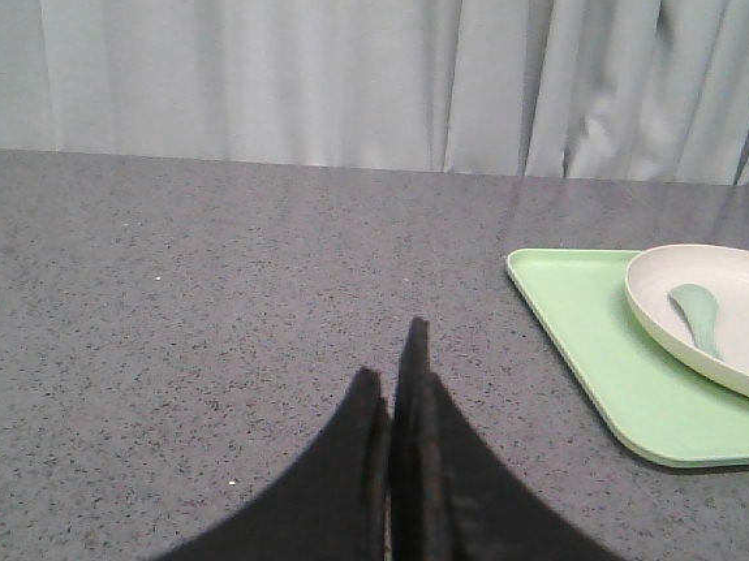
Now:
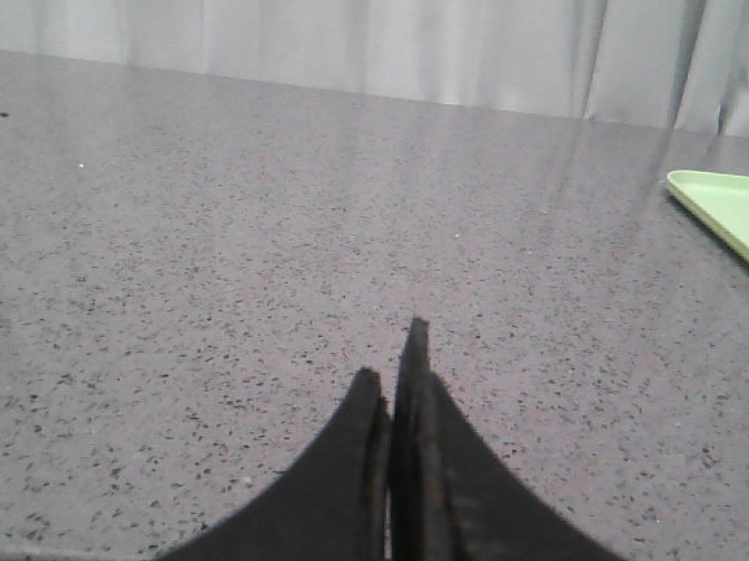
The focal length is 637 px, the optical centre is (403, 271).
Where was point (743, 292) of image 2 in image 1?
[554, 397]
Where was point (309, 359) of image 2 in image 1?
hidden
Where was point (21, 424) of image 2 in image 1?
out of view
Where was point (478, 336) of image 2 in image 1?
hidden
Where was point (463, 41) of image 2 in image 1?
[323, 104]
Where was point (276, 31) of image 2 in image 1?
[132, 103]
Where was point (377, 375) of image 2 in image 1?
on the gripper
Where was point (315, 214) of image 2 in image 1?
[173, 351]
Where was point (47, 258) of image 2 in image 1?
out of view
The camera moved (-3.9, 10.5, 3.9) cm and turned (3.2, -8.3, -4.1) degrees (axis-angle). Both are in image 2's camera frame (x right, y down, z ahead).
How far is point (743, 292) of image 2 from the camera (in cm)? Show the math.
In image 1: (554, 397)
Lens distortion: small
Without the rotation = (554, 397) rotated by (-3.2, 8.3, 4.1) degrees = (647, 456)
Shift in y = 456 - 292 = 164 px
Pixels from centre = 456 - 271 = 185 px
Depth = (focal length · move down - pixels from centre · move ahead) / shift = (637 · 10.5 - 185 · 3.9) / 164 = (6688.5 - 721.5) / 164 = 5967 / 164 = 36.4 cm
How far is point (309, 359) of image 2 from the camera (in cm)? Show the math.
In image 1: hidden, so can't triangulate
Depth ≈ 26.0 cm
